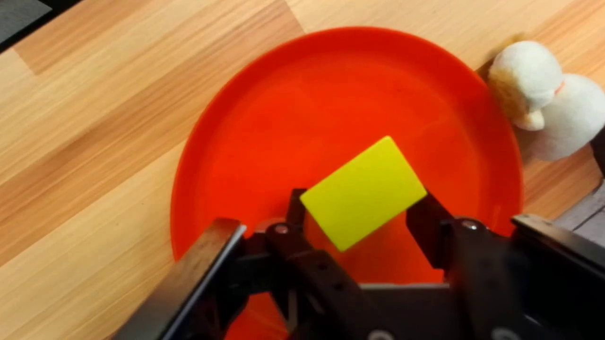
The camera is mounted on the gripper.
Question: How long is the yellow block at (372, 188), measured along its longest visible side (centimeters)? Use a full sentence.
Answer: The object referred to as the yellow block at (372, 188) is roughly 4.7 cm long.

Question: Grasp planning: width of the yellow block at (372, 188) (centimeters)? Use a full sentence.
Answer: Edge to edge, the yellow block at (372, 188) spans 3.1 cm.

